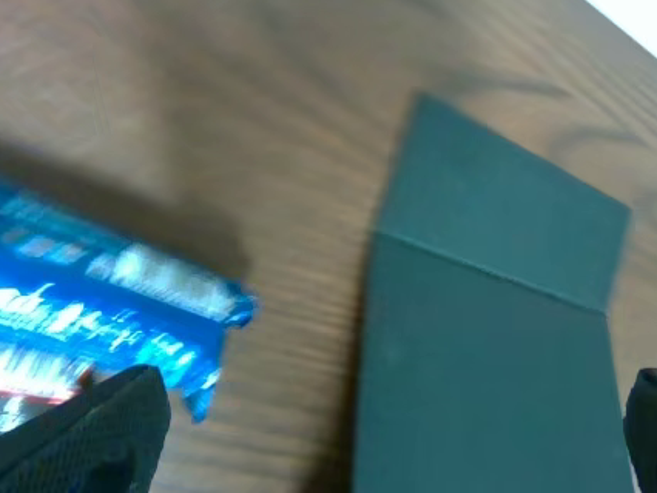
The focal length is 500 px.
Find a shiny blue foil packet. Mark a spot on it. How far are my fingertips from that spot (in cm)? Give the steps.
Where the fingertips would meet: at (387, 392), depth ≈ 9.5 cm
Shiny blue foil packet: at (16, 275), depth ≈ 15.0 cm
Forward = object depth − fingertip depth = 15.0 − 9.5 = 5.5 cm
Right of the fingertips ≈ -11.3 cm
Down from the fingertips ≈ -1.6 cm
Straight-line distance = √(forward² + right² + down²) = √(5.5² + (-11.3)² + (-1.6)²) = 12.7 cm
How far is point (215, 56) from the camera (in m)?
0.215
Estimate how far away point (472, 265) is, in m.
0.289
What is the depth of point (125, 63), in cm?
19.8
